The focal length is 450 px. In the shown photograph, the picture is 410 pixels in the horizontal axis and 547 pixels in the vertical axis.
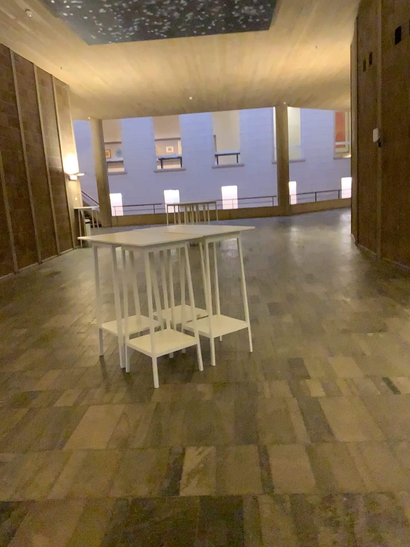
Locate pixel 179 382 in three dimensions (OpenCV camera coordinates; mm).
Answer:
(-200, 929, 3666)

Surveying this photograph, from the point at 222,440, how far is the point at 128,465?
1.91 ft

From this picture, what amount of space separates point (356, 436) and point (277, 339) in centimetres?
176

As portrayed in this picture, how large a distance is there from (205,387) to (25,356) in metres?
1.99

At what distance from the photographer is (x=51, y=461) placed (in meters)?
2.69

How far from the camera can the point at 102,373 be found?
3943 mm

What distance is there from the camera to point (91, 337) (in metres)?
4.91

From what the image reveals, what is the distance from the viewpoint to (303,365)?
12.5 ft

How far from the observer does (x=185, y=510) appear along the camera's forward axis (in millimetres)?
2217

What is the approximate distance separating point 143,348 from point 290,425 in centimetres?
126

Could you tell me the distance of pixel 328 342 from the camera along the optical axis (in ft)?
14.0

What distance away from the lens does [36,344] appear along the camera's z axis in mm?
4805

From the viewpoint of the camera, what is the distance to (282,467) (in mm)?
2479

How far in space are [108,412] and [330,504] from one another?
1.67 m

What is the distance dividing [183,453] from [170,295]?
1.77 meters

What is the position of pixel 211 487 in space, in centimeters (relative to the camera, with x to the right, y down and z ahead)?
(4, 115, 237)

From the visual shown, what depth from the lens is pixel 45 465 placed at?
2650mm

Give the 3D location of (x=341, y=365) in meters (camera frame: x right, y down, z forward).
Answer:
(1.14, 0.81, 3.74)
